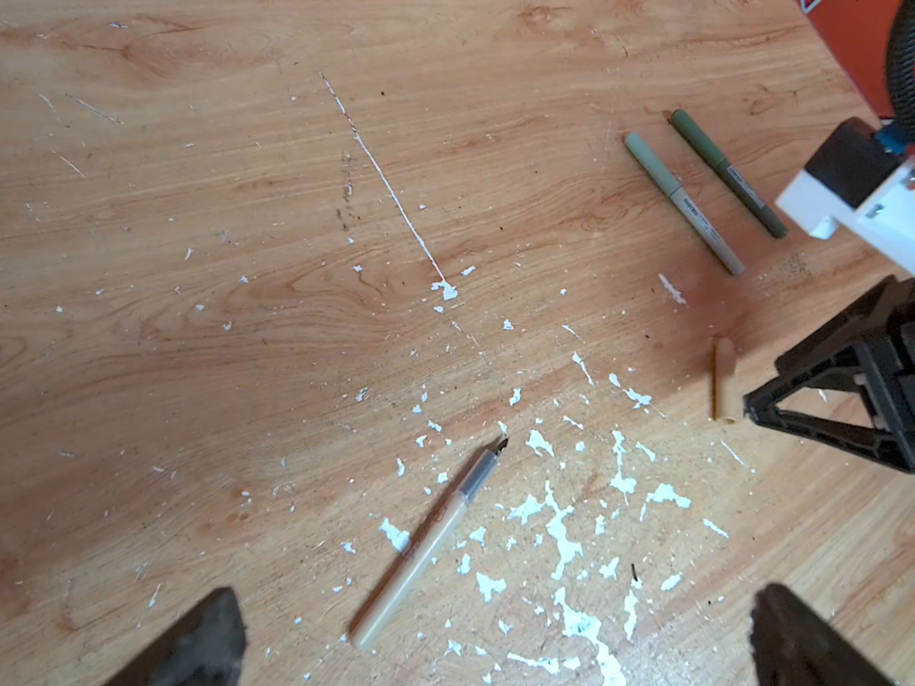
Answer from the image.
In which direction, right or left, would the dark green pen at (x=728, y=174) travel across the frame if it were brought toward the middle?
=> left
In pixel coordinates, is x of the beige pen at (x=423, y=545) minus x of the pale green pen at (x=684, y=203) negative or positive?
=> negative
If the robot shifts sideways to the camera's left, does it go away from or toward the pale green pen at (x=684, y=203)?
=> away from
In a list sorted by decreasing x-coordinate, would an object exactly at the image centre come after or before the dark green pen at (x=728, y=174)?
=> after
